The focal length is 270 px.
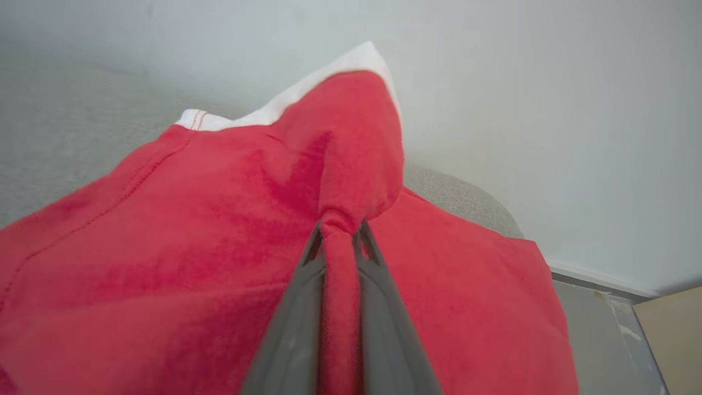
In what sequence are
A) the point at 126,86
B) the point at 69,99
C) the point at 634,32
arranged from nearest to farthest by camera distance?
the point at 69,99
the point at 126,86
the point at 634,32

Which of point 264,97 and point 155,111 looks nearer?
point 155,111

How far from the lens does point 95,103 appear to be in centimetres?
20.3

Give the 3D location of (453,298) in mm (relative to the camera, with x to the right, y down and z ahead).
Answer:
(73, 58, 193)

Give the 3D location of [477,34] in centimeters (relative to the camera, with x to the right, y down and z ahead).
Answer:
(14.0, -20.4, 29.4)

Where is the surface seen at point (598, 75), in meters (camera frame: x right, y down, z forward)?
(0.294, -0.169, 0.308)

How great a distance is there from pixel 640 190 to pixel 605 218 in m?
0.074

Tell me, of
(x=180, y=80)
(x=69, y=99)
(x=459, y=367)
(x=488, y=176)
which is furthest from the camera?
(x=488, y=176)

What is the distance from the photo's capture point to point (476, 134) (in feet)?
1.274

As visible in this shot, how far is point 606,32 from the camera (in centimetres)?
27.4

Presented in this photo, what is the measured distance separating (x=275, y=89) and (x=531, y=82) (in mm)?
330

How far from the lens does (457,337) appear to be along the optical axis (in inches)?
6.83

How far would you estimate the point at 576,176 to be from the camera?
420 mm

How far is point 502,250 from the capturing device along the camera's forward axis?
10.33 inches

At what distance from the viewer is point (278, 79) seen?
0.362 metres

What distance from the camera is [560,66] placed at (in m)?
0.307

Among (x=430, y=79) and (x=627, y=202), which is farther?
(x=627, y=202)

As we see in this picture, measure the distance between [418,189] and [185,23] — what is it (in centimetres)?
34.7

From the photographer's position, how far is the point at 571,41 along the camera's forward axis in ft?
0.937

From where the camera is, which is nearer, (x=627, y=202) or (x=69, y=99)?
(x=69, y=99)

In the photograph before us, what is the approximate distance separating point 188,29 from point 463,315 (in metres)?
0.435

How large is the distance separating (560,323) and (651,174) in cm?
37.2

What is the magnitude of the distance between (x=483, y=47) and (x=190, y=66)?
0.376 m
